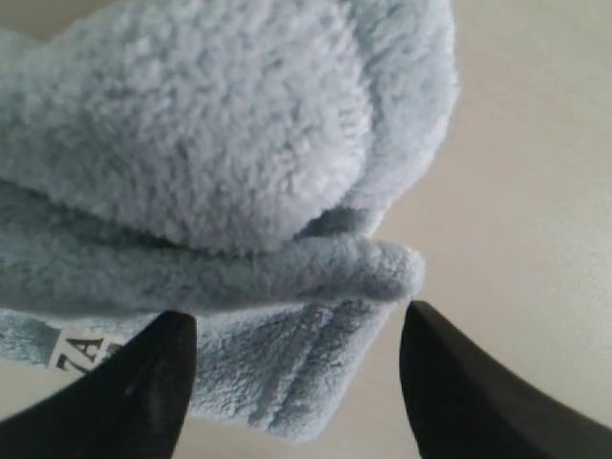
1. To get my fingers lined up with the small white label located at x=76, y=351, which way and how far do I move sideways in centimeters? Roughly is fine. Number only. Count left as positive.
7
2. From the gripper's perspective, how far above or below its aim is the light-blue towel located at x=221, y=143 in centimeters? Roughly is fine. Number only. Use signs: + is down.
-5
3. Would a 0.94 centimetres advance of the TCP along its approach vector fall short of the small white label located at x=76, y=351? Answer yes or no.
Yes.
